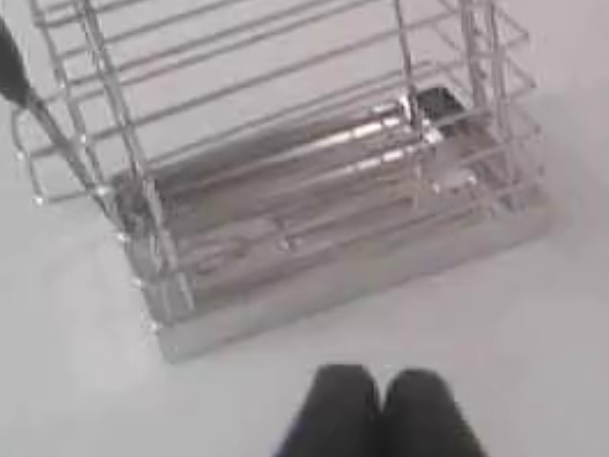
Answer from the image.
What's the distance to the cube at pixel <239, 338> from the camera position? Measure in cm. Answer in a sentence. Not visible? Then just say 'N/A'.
N/A
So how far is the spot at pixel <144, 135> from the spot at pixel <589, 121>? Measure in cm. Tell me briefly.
Roughly 20.2 centimeters.
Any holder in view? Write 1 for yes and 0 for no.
1
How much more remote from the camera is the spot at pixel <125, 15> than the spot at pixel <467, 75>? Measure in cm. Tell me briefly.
11.8 centimeters, approximately.
